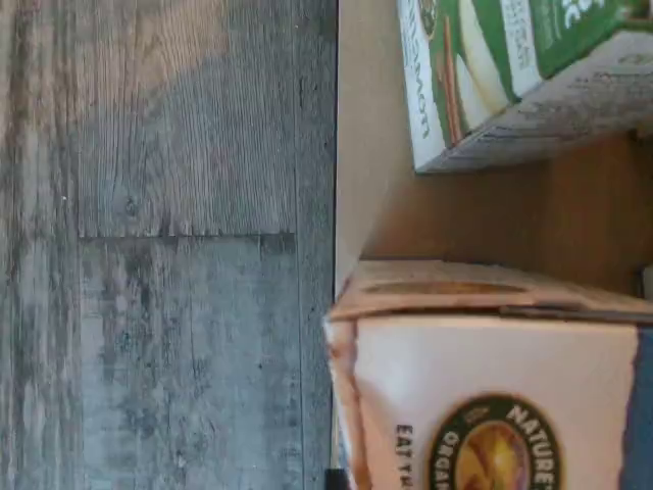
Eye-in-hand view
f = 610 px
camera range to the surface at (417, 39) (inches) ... 9
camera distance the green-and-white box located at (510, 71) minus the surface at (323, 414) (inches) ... -9
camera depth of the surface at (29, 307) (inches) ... 15
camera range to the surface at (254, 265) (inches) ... 15
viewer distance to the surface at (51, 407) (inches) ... 15
